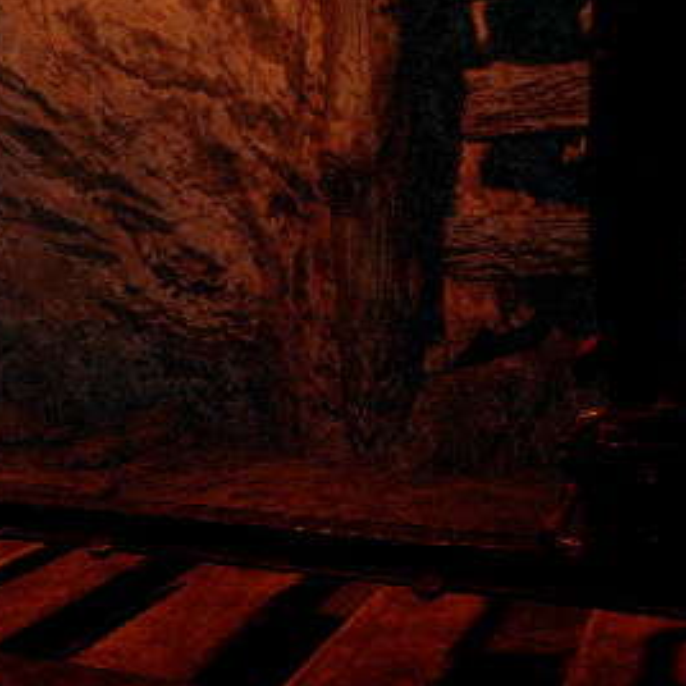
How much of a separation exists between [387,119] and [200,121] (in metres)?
1.45

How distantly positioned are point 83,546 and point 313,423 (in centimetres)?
166

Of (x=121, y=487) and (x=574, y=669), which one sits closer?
(x=574, y=669)

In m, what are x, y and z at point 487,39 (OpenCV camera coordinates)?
(0.59, -1.17, 3.46)

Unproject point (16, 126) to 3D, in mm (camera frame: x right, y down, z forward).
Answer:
(-1657, -1059, 4638)

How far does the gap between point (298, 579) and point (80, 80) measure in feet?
11.2

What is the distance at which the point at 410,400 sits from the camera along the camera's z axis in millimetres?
3301

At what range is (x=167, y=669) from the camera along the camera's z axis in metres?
1.33

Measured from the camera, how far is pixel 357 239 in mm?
3206

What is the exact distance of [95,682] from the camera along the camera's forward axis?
3.70 feet

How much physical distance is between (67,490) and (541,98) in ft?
7.78

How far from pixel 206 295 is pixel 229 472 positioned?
4.49 feet

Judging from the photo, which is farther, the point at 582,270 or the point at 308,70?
the point at 308,70

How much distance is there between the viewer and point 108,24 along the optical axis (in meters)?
4.29

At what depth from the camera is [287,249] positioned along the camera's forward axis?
13.2ft

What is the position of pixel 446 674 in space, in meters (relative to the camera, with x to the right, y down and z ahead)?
(0.17, 0.55, 1.29)

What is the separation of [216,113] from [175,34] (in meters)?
0.39

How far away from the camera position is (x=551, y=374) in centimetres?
336

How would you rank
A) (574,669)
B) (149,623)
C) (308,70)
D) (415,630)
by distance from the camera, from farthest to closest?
(308,70)
(149,623)
(415,630)
(574,669)

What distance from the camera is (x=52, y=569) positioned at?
1.83 metres

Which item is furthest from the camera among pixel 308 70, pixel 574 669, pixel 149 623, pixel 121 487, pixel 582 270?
pixel 308 70

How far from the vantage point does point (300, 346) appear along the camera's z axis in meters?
3.76

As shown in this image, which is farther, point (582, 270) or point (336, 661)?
point (582, 270)
